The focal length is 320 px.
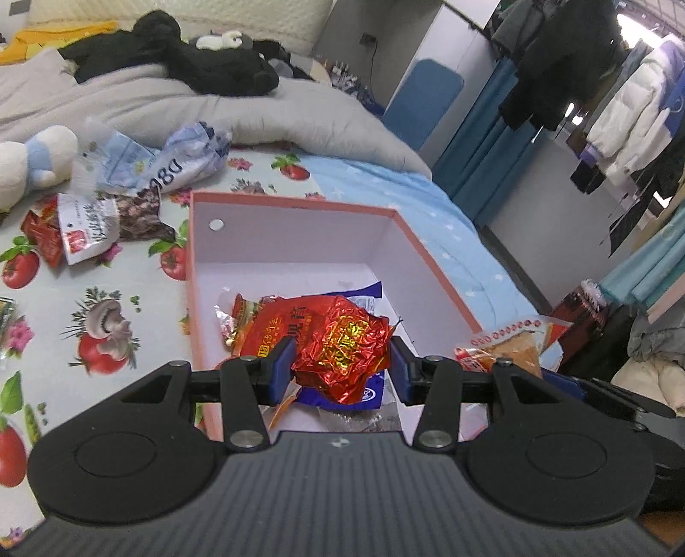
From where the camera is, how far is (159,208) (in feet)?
1.40

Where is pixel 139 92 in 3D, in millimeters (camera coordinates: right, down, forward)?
(-439, -385, 512)

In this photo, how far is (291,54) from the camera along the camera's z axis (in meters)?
1.36

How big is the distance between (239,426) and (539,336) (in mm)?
229

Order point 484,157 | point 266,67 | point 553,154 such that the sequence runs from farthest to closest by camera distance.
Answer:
point 484,157 → point 553,154 → point 266,67

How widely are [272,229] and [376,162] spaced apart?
0.53 meters

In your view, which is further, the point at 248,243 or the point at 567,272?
the point at 567,272

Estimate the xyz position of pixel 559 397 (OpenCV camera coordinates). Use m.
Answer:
(0.061, 0.036, 0.070)

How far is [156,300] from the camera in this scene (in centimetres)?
35.0

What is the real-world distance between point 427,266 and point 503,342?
0.777 feet

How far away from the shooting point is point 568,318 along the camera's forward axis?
1311 millimetres

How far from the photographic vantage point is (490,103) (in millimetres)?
1932

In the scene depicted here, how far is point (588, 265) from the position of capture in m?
1.65

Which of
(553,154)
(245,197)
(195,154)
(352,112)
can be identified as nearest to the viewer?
(245,197)

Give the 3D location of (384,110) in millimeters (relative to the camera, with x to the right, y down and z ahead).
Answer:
(253, -979, 1796)

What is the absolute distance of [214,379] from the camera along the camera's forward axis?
0.09 m

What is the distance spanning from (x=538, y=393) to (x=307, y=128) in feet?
2.49

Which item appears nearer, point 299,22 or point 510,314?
point 510,314

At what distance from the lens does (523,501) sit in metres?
0.04

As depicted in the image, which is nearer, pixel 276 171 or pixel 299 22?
pixel 276 171

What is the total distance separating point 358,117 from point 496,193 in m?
1.59

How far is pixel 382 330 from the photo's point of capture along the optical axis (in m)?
0.15

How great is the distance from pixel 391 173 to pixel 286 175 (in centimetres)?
32.5
